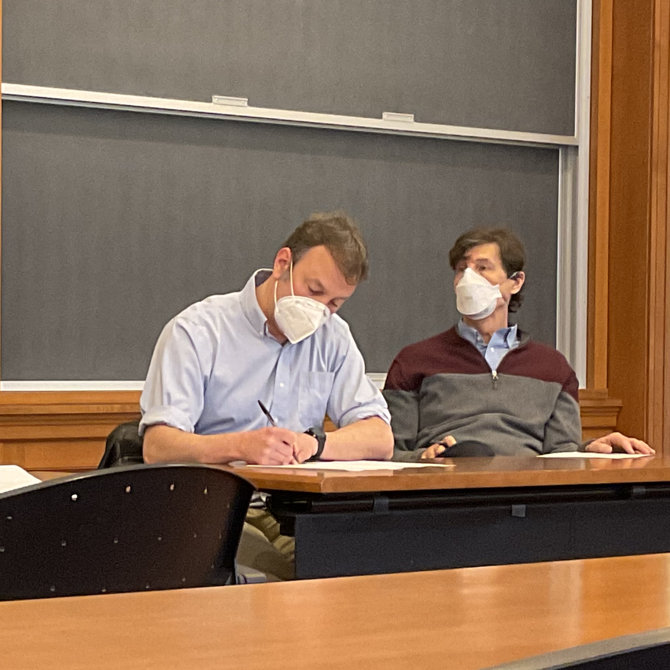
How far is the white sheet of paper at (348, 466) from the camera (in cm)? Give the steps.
Endpoints: (243, 466), (452, 466)
True size ~ 43.1 cm
Size in pixels = 452 - 243 = 209 px
Focal length ~ 1590 px
Depth = focal length * true size / size in pixels = 1590 * 43.1 / 209 = 327.9 cm
